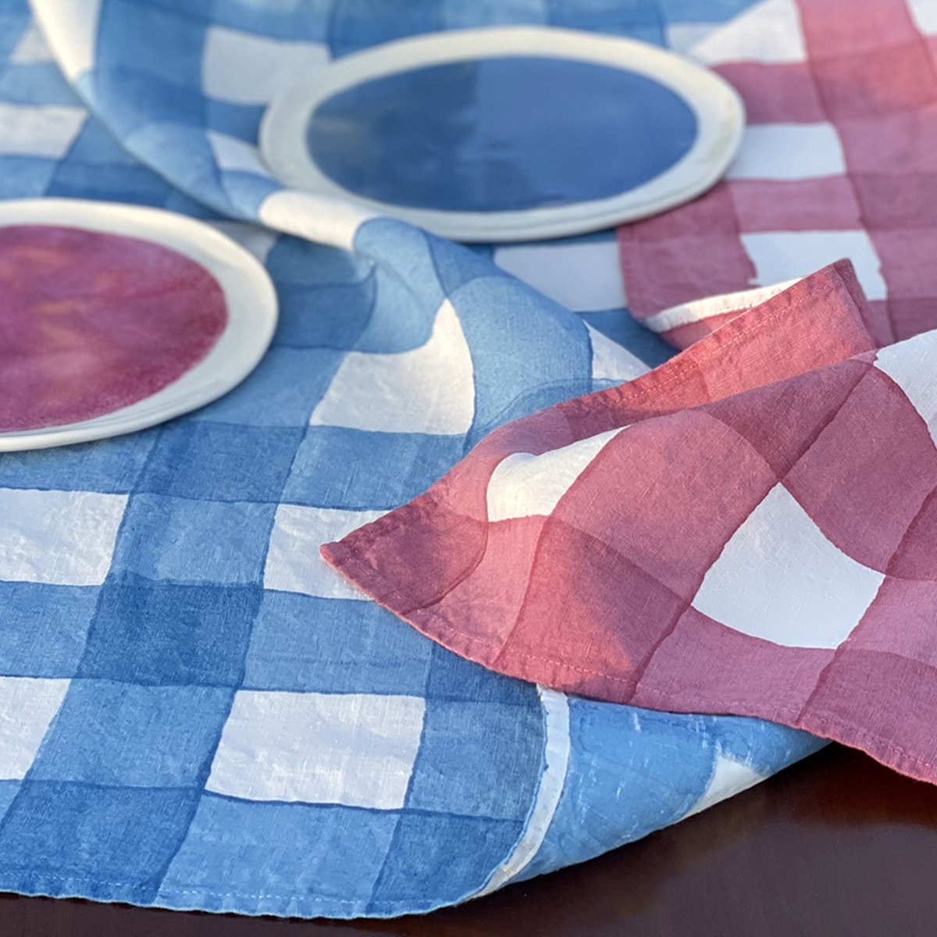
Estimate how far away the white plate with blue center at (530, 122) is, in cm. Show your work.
Edge pixels: (260, 131), (744, 131)
Real span: about 25.7 cm
Span in the image = 744 - 260 = 484 px
Focal length: about 2760 px
Distance from the camera = focal length * real span / span in the image = 2760 * 25.7 / 484 = 146.6 cm
